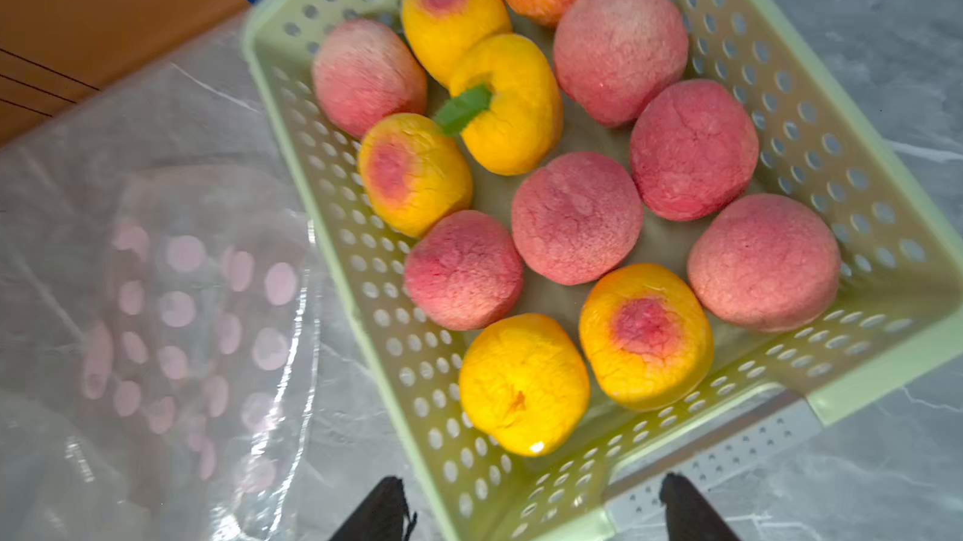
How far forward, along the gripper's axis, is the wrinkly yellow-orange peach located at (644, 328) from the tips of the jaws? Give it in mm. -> About 86 mm along the axis.
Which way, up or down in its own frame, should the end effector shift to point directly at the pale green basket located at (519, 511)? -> Shift down.
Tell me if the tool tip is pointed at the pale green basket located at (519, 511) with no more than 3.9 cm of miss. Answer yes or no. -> No.
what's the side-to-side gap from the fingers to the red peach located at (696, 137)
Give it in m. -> Looks like 0.071 m right.
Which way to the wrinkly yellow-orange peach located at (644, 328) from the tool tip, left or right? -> Looks like right.
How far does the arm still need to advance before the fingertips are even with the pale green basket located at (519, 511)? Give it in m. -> 0.060 m.
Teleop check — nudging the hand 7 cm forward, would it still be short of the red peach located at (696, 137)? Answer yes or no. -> Yes.
